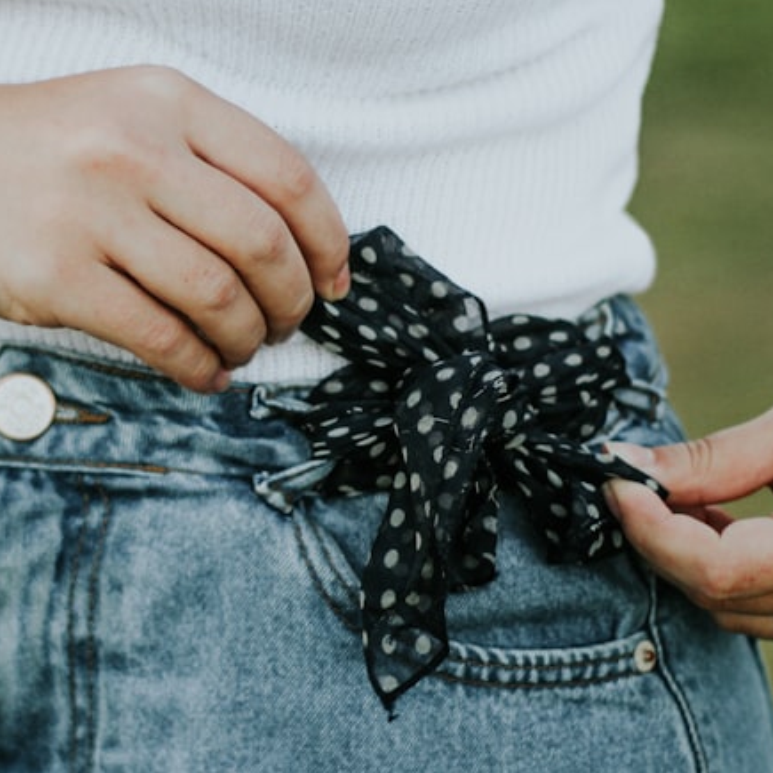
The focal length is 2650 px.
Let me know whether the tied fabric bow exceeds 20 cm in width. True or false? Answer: False.
